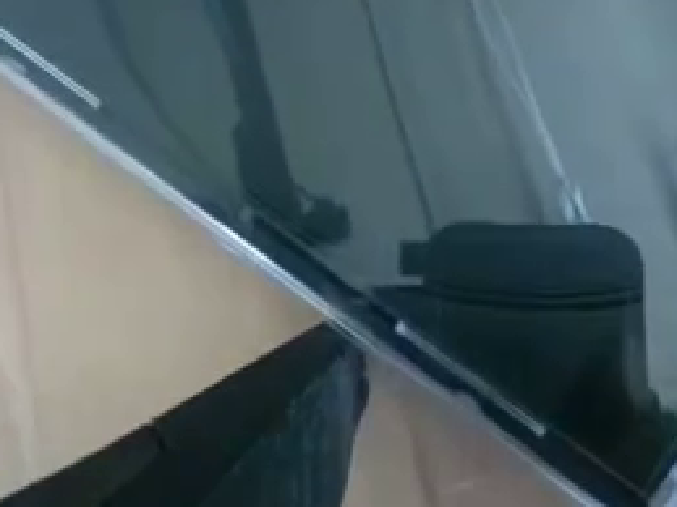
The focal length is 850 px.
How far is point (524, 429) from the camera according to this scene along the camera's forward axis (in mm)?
100

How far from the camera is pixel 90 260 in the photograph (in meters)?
0.111

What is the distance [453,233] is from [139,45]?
46mm

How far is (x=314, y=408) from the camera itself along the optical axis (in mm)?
88

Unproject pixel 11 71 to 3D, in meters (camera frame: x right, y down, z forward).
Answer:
(-0.040, -0.023, 0.115)

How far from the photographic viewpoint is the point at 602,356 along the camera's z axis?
99 mm

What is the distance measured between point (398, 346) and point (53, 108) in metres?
0.053

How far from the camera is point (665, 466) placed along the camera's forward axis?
0.096 m

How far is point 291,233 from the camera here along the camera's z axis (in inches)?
4.18

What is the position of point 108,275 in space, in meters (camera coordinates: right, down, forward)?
(-0.027, 0.003, 0.111)

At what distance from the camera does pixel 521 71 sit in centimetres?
10.3

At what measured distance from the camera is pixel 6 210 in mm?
114

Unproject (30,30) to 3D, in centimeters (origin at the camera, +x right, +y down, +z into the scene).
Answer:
(-3.8, -2.8, 11.5)

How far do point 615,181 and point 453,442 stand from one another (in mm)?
37

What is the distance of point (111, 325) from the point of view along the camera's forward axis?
0.362ft

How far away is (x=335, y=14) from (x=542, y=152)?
3.1 centimetres

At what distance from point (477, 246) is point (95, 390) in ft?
0.163
